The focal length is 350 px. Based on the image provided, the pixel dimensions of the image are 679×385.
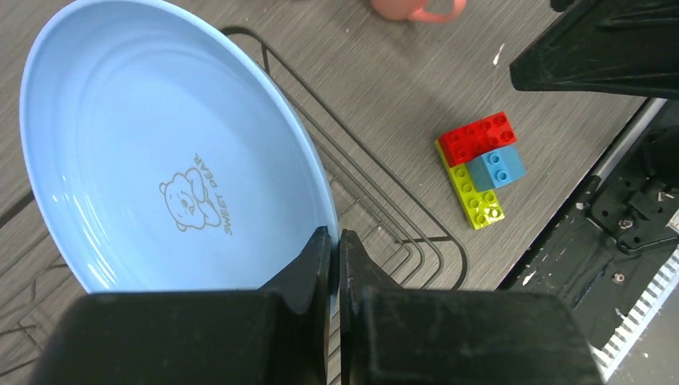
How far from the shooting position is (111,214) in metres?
0.206

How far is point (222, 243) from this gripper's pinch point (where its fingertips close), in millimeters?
74

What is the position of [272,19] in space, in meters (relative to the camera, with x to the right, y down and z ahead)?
(-0.072, -0.186, 0.368)

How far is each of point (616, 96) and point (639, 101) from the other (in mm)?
25

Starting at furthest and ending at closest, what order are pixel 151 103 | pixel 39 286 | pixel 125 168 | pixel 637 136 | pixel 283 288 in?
pixel 637 136 → pixel 39 286 → pixel 125 168 → pixel 151 103 → pixel 283 288

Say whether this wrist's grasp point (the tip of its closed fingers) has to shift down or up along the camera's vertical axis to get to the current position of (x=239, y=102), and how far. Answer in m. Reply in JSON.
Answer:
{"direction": "up", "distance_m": 0.058}

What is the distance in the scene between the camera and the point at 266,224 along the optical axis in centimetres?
17.3

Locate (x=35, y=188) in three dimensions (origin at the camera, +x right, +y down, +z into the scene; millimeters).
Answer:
(-172, -2, 194)

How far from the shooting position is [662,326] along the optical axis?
343mm

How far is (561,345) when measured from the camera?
31 mm

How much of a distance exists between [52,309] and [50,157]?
22.0 centimetres

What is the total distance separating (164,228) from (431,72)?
0.983ft

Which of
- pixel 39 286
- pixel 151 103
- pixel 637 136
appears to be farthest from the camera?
pixel 637 136

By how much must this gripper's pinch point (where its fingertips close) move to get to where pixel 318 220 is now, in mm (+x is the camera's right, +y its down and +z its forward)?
(-6, -6, 1)

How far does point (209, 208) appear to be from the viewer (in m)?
0.187

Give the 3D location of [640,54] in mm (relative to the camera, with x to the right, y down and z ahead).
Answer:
(101, -46, 115)

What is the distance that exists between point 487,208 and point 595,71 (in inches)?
8.77

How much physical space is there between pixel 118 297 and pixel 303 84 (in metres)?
0.321

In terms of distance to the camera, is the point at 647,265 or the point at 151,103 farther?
the point at 647,265

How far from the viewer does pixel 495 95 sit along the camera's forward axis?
0.366 m

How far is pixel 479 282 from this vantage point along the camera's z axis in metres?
0.344

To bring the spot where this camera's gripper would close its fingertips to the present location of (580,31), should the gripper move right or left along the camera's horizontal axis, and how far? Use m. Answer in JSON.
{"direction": "right", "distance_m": 0.088}

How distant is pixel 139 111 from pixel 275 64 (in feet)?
0.694

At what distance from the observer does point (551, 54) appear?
0.129 metres

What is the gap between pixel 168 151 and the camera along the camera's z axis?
0.182 metres

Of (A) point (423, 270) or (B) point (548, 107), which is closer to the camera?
(A) point (423, 270)

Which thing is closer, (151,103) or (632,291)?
(151,103)
